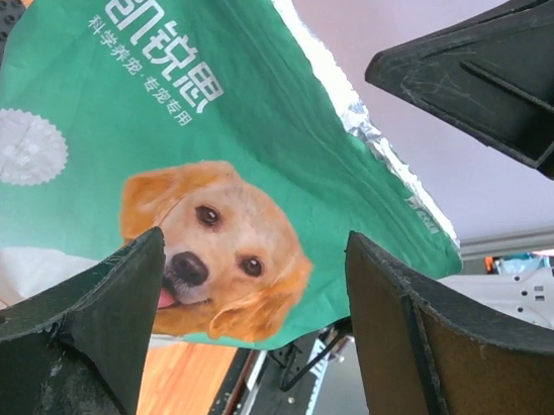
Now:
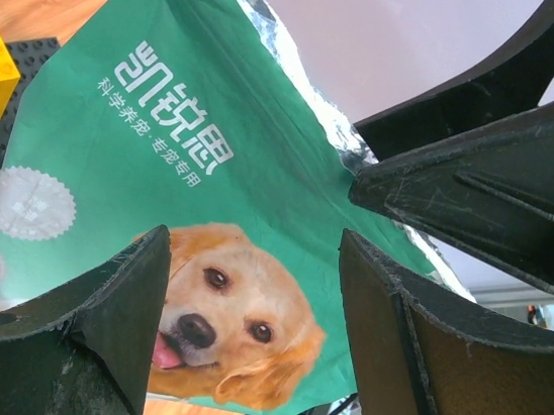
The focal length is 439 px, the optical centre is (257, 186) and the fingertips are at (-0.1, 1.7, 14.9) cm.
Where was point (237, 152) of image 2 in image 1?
[226, 90]
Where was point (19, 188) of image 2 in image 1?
[10, 131]
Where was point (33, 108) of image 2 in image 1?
[22, 48]
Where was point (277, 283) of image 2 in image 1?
[266, 217]
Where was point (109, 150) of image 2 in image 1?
[101, 90]
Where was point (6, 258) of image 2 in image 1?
out of view
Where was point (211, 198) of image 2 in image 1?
[202, 136]
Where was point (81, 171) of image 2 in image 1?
[73, 111]
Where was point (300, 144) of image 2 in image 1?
[287, 80]
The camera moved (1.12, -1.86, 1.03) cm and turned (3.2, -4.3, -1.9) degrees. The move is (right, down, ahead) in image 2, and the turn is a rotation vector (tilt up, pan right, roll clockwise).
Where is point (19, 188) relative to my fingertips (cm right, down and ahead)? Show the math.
Match in image 1: (10, 131)
Lens distortion: small
With the camera's turn undone = (10, 131) rotated by (-3.2, 4.3, 1.9) degrees = (54, 150)
Disparity in y = 150 − 188 = -38 px
Pixels from centre = 150 − 186 = -36 px
Depth = (focal length × move down − pixels from centre × move ahead) ÷ disparity = (439 × (-1.86) − (-36) × 1.03) ÷ (-38) = (-816.54 − (-37.08)) ÷ (-38) = -779.46 ÷ (-38) = 20.5 cm
Right of the camera = (x − centre x) × depth ÷ focal length = (19 − 257) × 20.5 ÷ 439 = -11.1 cm
Down from the camera = (y − centre y) × depth ÷ focal length = (188 − 186) × 20.5 ÷ 439 = 0.1 cm
From the fingertips = (right, down, depth) − fingertips = (-11.1, 0.1, 20.5) − (-0.1, 1.7, 14.9) = (-11.0, -1.6, 5.6) cm
Between the fingers? no
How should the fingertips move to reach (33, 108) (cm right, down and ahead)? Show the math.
Match in image 1: (22, 48)
Lens distortion: small
With the camera's turn undone = (22, 48) rotated by (-3.2, 4.3, 1.9) degrees = (70, 72)
Disparity in x = 70 − 33 = 37 px
Pixels from centre = 70 − 257 = -187 px
Depth = (focal length × move right − pixels from centre × move ahead) ÷ disparity = (439 × 1.12 − (-187) × 1.03) ÷ 37 = (491.68 − (-192.61)) ÷ 37 = 684.29 ÷ 37 = 18.5 cm
Right of the camera = (x − centre x) × depth ÷ focal length = (33 − 257) × 18.5 ÷ 439 = -9.4 cm
Down from the camera = (y − centre y) × depth ÷ focal length = (108 − 186) × 18.5 ÷ 439 = -3.3 cm
From the fingertips = (right, down, depth) − fingertips = (-9.4, -3.3, 18.5) − (-0.1, 1.7, 14.9) = (-9.3, -5.0, 3.6) cm
Between the fingers? no
